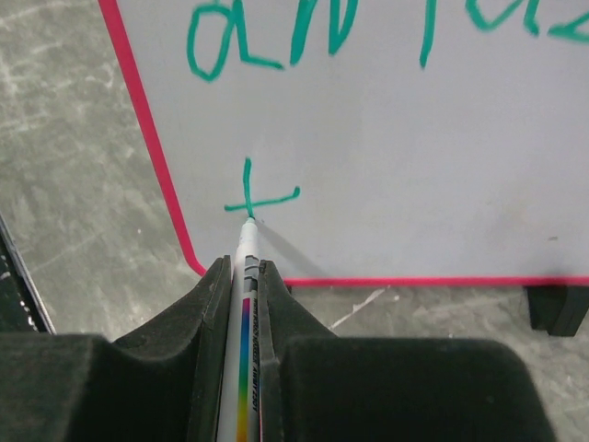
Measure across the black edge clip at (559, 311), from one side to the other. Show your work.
Actual size ≈ 2.7 cm
Opposite edges: (559, 285), (559, 336)
Size in the image = 336 - 285 = 51 px
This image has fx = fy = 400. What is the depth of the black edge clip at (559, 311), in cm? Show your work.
Distance = focal length × actual size / size in the image = 400 × 2.7 / 51 = 21.2 cm
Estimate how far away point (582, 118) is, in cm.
15.0
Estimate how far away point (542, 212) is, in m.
0.18
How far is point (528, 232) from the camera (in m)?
0.19
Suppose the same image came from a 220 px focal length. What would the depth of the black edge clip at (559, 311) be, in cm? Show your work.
Distance = focal length × actual size / size in the image = 220 × 2.7 / 51 = 11.6 cm
